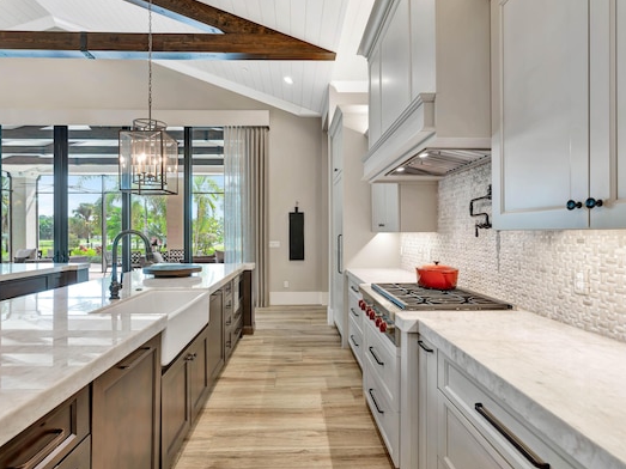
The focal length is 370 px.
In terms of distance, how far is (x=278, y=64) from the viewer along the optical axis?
16.5ft

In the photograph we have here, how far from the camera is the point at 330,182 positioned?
17.0 ft

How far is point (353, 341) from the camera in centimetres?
341

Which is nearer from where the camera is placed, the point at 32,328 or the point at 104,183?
the point at 32,328

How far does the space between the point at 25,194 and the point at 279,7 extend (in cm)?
558

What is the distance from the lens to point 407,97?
1.95m

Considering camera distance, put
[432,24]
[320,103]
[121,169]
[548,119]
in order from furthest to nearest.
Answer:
[320,103] > [121,169] > [432,24] > [548,119]

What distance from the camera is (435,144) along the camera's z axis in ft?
5.46

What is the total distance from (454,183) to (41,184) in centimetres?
694

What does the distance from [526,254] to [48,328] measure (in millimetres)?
2036

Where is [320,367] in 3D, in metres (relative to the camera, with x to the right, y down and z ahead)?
(0.07, 1.26, 3.51)

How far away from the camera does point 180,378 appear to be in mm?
2042

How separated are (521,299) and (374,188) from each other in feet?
7.13

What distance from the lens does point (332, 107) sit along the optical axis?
17.2ft

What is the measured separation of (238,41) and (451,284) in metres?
3.92

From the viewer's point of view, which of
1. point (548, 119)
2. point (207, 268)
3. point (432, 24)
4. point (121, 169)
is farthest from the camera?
point (207, 268)

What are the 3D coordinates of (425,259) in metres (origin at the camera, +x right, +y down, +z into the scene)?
(0.94, 0.20, 3.11)

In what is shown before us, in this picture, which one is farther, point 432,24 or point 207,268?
point 207,268

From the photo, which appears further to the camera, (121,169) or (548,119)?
(121,169)

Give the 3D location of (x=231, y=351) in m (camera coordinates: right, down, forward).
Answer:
(-0.84, 1.20, 3.84)

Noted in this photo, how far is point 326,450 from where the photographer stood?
2212 millimetres

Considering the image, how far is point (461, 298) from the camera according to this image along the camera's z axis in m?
1.96

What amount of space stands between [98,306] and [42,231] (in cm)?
603
